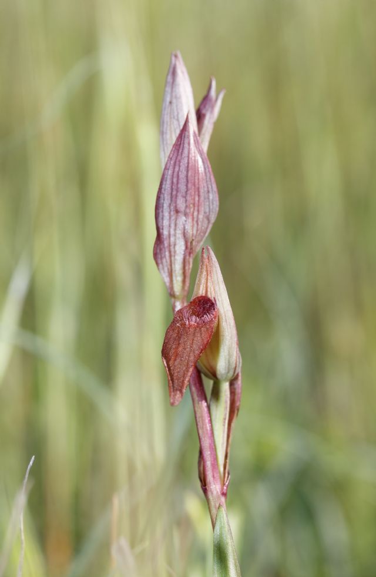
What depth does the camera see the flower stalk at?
From the lens, the flower stalk is about 16.4 cm away.
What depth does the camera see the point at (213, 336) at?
From the lens, the point at (213, 336) is about 16.6 cm away.
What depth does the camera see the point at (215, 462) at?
From the lens, the point at (215, 462) is about 16.9 cm away.
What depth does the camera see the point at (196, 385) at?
From the lens, the point at (196, 385) is about 16.9 cm away.
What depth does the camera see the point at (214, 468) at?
From the lens, the point at (214, 468) is about 16.8 cm away.
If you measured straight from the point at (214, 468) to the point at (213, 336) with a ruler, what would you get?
Straight-line distance, the point at (214, 468) to the point at (213, 336): 2.2 cm.
